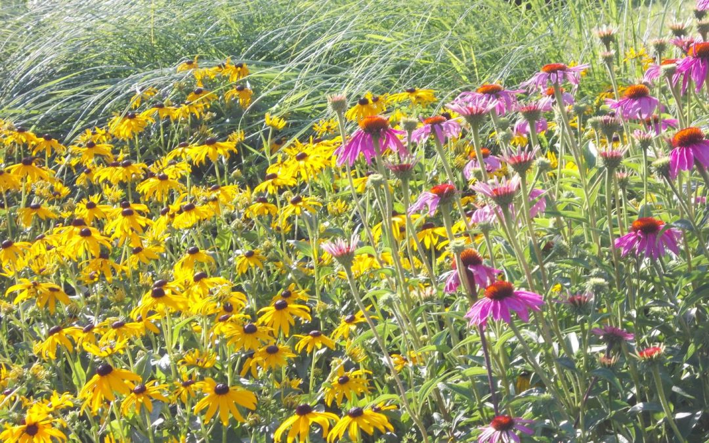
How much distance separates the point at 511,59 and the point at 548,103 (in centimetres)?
202

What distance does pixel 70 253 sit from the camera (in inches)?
108

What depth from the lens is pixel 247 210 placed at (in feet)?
9.61

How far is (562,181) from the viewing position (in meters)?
2.09

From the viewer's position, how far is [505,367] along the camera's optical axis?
178cm

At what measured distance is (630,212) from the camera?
2484mm

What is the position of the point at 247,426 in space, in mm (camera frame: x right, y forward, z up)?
(-263, 2055, -502)

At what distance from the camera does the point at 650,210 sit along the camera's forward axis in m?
1.83

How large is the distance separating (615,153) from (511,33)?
3.12m

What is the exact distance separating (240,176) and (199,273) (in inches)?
40.8

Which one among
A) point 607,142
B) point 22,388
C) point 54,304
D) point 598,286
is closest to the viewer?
point 598,286

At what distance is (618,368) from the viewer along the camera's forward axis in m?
1.68

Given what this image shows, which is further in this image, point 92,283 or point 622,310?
point 92,283

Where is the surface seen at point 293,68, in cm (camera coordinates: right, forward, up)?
(-35, 479, 87)

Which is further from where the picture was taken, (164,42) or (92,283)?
(164,42)

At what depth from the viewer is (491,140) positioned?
3.49m

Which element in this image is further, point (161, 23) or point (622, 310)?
point (161, 23)

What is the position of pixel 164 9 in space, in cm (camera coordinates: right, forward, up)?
(-140, 618, 156)

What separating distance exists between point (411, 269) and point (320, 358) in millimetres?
440

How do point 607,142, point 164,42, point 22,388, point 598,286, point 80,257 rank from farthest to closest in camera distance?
point 164,42 > point 80,257 > point 22,388 > point 607,142 > point 598,286

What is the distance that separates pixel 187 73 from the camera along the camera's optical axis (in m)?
4.45

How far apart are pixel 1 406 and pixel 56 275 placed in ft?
3.47

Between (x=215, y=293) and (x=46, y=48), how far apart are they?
373 centimetres
